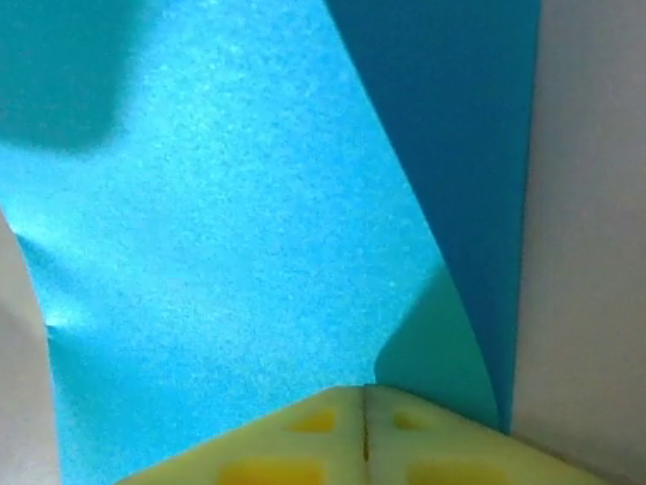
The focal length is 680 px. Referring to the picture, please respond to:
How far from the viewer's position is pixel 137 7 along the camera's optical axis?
9.9 centimetres

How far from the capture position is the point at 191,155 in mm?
101

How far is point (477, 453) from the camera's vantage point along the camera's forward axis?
0.241 feet

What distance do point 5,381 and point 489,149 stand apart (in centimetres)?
13.4

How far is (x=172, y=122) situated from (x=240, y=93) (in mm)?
15

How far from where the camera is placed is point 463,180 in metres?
0.075

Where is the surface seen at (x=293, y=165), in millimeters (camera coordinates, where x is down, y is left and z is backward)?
(-10, 4, -89)

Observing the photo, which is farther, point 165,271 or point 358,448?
point 165,271

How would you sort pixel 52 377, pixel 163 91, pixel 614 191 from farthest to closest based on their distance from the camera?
pixel 52 377 → pixel 163 91 → pixel 614 191

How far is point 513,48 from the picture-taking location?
6.9cm

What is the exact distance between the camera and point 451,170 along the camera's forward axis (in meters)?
0.076

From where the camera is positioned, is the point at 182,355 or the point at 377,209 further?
the point at 182,355

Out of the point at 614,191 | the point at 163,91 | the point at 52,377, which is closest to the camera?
the point at 614,191

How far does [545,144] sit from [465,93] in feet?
0.034

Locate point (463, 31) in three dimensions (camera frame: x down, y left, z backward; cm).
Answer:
(-2.3, -1.5, -7.0)

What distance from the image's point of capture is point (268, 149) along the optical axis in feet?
0.300

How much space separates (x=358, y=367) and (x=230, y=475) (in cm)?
2.6

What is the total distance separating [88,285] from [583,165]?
9.3 centimetres

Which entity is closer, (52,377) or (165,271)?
(165,271)

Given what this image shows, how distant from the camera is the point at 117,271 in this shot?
0.397 feet

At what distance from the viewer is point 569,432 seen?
0.078m

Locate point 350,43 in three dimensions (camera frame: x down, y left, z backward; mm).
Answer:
(-24, -3, -78)

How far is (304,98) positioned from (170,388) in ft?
0.200
